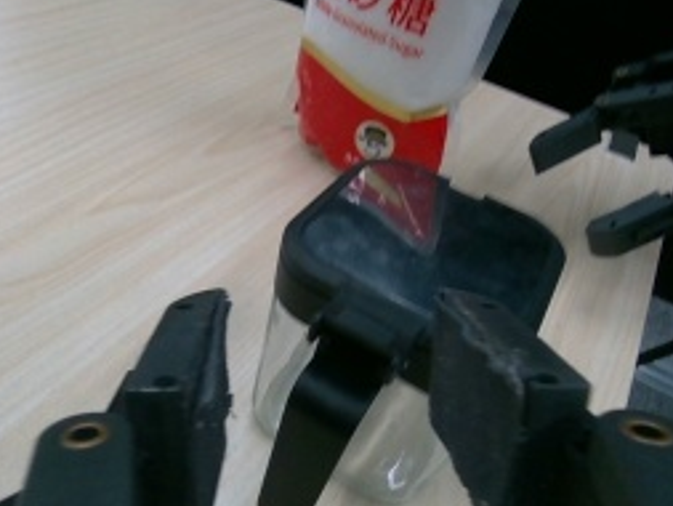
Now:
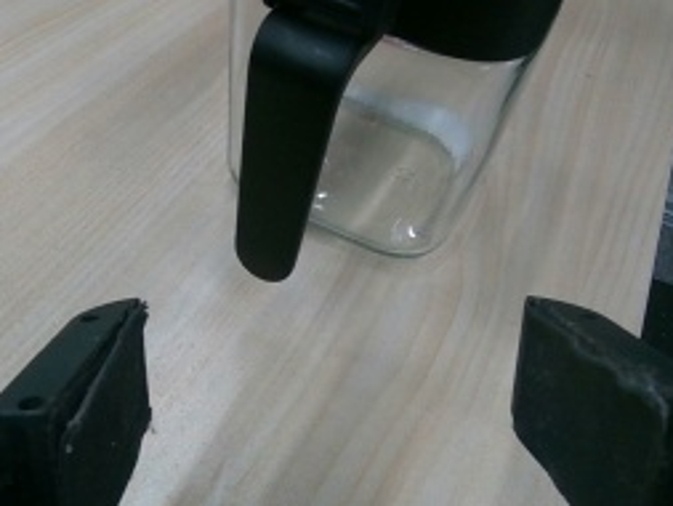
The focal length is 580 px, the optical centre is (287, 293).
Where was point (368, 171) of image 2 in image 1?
[365, 444]
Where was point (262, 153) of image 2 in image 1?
[285, 458]
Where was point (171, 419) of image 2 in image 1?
out of view
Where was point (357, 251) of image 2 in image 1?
[350, 495]
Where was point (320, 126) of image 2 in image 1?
[331, 455]
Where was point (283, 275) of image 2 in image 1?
out of view
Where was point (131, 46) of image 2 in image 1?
[180, 269]
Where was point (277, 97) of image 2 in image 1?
[301, 430]
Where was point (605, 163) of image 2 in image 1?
hidden
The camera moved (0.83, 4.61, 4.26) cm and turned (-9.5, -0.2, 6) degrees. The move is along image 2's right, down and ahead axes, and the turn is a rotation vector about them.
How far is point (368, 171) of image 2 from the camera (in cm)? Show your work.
In image 1: (365, 444)
Lens distortion: small
Corrected for the turn = (365, 444) rotated by (9.5, 0.2, -6) degrees = (375, 336)
Parallax in y = 336 - 171 = 165 px
Pixels from centre = 336 - 293 = 43 px
Depth = (focal length * move down - pixels from centre * move ahead) / parallax = (580 * 4.61 - 43 * 4.26) / 165 = (2673.8 - 183.18) / 165 = 2490.62 / 165 = 15.1 cm
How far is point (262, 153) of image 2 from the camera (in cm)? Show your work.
In image 1: (285, 458)
Lens distortion: small
Corrected for the turn = (285, 458) rotated by (9.5, 0.2, -6) degrees = (299, 357)
Parallax in y = 357 - 153 = 204 px
Pixels from centre = 357 - 293 = 64 px
Depth = (focal length * move down - pixels from centre * move ahead) / parallax = (580 * 4.61 - 64 * 4.26) / 204 = (2673.8 - 272.64) / 204 = 2401.16 / 204 = 11.8 cm
